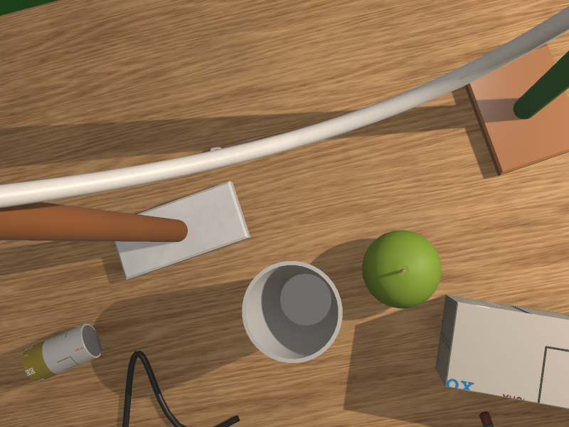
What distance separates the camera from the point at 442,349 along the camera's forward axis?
0.496m

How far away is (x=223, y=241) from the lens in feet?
1.773

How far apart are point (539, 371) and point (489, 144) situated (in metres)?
0.189

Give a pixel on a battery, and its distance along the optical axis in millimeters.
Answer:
[62, 353], 537 millimeters

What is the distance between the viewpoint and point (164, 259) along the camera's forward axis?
54.7 centimetres

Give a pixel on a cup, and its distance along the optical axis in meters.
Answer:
(291, 312), 0.540 meters

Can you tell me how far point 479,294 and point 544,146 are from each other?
13.7 cm

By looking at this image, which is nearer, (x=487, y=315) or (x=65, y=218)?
(x=65, y=218)

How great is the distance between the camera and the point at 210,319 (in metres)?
0.554

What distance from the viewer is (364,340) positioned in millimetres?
534

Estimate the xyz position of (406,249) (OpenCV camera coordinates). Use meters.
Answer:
(0.096, 0.028, 0.478)

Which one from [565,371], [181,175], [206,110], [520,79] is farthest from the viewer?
[206,110]

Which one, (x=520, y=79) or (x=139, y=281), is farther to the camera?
(x=139, y=281)

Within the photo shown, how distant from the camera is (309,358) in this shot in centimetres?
43.7

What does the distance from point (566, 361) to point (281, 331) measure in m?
0.217

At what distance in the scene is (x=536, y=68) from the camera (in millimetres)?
511

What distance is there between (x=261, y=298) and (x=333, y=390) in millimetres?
120

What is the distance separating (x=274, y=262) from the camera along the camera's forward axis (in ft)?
1.799

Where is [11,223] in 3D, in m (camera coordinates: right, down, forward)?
(-0.125, 0.004, 0.277)
